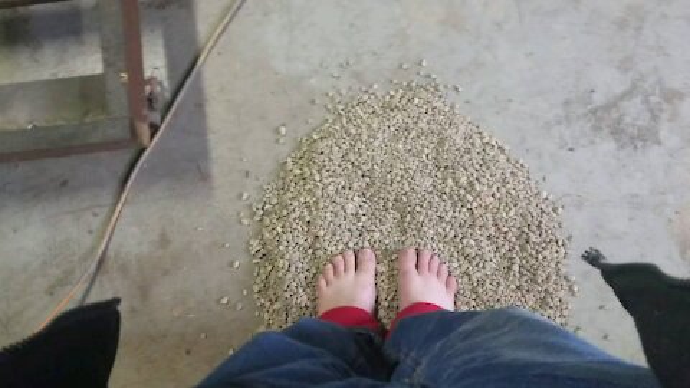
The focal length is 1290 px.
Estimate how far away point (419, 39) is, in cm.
220.9
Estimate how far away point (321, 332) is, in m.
1.852
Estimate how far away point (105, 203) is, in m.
2.053
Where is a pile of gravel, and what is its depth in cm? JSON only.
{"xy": [406, 206], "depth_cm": 206.0}
